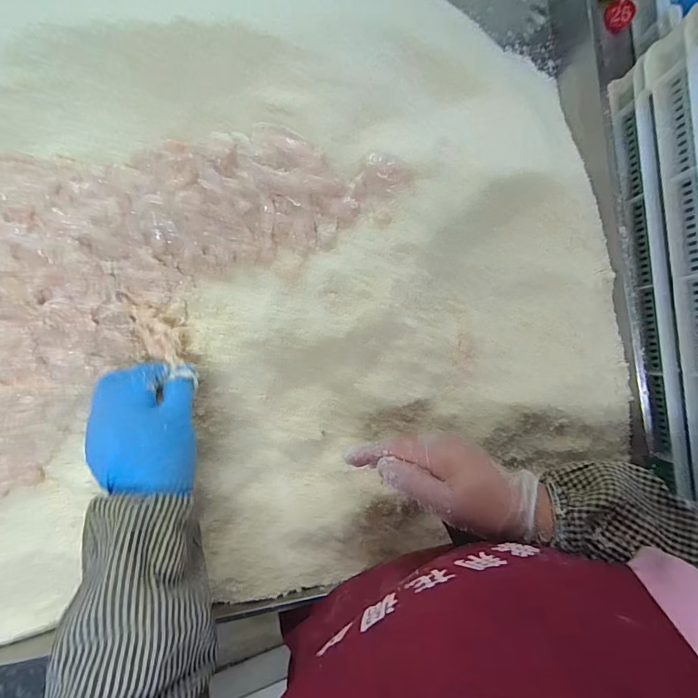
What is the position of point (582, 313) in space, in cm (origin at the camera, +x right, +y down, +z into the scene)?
(27.5, -4.0, 47.9)

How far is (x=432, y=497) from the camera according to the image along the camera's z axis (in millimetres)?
319

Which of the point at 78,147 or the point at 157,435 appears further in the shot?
the point at 78,147

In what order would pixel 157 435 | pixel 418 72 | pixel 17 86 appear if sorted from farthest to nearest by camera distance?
pixel 418 72
pixel 17 86
pixel 157 435

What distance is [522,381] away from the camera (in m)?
0.468

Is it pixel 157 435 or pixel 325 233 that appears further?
pixel 325 233

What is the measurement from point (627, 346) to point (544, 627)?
381mm

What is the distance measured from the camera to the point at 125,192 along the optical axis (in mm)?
410

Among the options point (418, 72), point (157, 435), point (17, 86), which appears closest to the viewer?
point (157, 435)

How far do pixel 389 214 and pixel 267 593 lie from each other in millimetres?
445

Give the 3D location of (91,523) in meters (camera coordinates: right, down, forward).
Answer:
(-0.192, 0.131, 0.291)

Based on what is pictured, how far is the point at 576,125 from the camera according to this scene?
1.667 feet

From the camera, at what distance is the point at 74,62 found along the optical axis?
39.2 cm

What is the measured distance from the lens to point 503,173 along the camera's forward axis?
484mm

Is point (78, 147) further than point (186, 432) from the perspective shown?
Yes

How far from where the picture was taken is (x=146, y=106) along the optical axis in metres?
0.411

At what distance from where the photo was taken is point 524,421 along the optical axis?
0.465 meters

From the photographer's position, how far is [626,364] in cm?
47.0

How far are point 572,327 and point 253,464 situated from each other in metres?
0.408

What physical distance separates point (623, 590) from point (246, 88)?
520 mm

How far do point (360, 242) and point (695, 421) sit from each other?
15.90 inches

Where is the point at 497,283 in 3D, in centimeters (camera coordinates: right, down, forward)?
(18.0, -7.8, 49.3)

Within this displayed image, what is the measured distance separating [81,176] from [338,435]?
0.379 metres
